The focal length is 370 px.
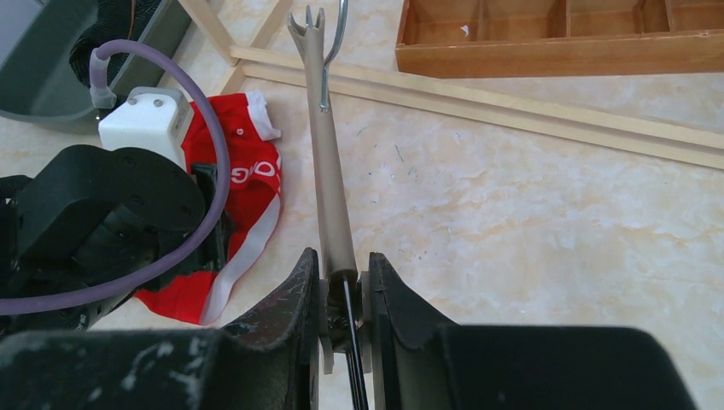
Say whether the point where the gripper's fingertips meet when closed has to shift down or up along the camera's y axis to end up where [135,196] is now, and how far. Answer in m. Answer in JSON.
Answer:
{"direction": "up", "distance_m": 0.026}

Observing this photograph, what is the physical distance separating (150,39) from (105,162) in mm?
422

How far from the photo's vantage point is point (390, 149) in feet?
1.35

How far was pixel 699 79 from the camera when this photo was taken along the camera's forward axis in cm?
35.8

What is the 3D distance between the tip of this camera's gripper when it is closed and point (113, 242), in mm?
130

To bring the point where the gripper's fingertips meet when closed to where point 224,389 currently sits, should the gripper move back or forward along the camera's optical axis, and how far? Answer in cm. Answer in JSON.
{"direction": "back", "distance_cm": 11.7}

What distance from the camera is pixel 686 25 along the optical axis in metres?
0.38

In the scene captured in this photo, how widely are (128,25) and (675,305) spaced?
31.62 inches

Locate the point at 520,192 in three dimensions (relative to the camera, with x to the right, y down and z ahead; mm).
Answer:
(154, -14, 358)

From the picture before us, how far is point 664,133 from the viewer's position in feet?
1.02

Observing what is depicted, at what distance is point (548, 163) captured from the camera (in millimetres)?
362

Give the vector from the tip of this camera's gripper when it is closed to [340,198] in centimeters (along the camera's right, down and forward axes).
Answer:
(-0.5, -2.4, 0.6)

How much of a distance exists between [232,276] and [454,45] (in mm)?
340

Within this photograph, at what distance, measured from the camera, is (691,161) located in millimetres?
326

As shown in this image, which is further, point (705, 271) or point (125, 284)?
point (705, 271)

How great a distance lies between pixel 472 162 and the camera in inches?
15.05

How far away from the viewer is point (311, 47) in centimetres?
23.3

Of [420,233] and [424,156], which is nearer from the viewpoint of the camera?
[420,233]

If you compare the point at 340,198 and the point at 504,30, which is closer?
the point at 340,198

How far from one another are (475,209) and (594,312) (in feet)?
0.43

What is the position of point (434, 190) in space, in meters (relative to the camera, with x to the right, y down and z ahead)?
(0.075, -0.018, 0.381)

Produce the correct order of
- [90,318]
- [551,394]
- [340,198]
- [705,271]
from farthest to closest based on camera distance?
[705,271] → [90,318] → [340,198] → [551,394]

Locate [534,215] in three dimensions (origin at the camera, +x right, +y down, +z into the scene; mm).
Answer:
(162, 8, 347)

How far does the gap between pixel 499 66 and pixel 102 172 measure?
377 mm

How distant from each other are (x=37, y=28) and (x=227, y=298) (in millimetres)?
581

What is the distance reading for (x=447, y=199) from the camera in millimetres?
374

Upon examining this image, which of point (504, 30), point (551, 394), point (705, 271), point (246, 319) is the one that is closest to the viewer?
point (551, 394)
